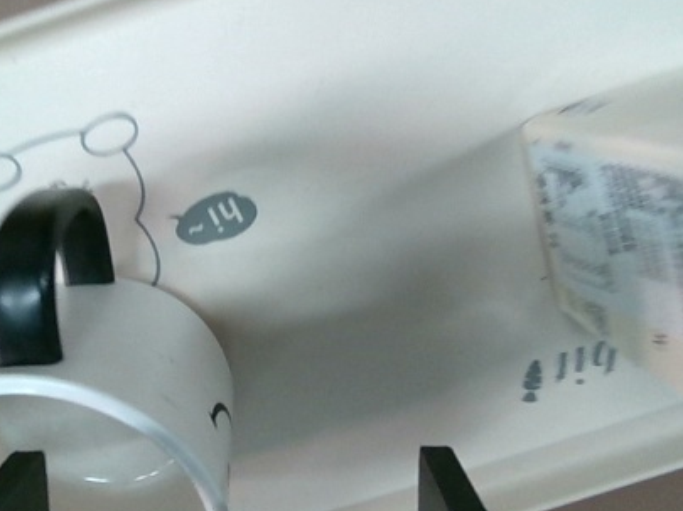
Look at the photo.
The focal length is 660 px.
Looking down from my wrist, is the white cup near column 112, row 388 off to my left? Yes
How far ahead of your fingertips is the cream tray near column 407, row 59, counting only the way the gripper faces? 5.8 centimetres
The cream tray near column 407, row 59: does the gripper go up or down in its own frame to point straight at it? Up
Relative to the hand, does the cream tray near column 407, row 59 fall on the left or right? Right
